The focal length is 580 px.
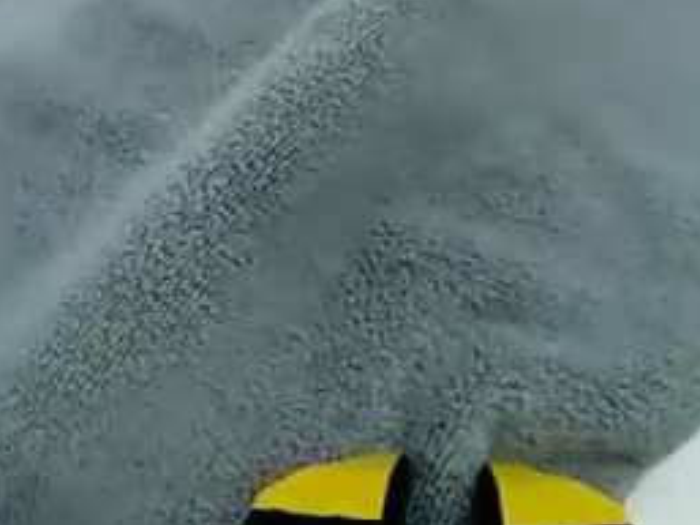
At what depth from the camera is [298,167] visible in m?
0.14

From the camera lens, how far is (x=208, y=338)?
0.13m

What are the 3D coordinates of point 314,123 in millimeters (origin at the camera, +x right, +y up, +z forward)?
(-10, 36, 149)

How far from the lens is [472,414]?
0.12 meters

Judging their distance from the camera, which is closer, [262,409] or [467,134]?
[262,409]

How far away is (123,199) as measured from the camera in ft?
0.48

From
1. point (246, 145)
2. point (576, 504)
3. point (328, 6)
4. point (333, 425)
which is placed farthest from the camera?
point (328, 6)

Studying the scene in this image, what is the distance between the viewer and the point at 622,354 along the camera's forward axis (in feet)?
0.41

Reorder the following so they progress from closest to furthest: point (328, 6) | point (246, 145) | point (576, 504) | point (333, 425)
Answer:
1. point (576, 504)
2. point (333, 425)
3. point (246, 145)
4. point (328, 6)

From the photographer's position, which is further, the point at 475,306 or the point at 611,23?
the point at 611,23

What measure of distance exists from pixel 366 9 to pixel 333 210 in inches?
2.75

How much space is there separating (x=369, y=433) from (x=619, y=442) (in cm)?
5.6

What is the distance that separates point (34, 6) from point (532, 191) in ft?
0.61

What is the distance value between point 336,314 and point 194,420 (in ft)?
0.13

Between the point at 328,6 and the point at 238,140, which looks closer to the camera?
the point at 238,140

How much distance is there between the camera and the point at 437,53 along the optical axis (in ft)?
0.52

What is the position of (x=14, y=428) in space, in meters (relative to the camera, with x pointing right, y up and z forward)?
(-0.083, -0.042, 0.121)

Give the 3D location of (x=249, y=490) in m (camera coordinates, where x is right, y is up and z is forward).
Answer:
(-0.022, -0.049, 0.115)

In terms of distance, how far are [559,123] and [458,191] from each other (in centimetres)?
4.0

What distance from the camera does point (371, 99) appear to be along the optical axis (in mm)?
152

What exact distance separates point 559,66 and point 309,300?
105 mm

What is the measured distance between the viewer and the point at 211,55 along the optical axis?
0.17 meters

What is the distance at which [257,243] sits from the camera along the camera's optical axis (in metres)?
0.14
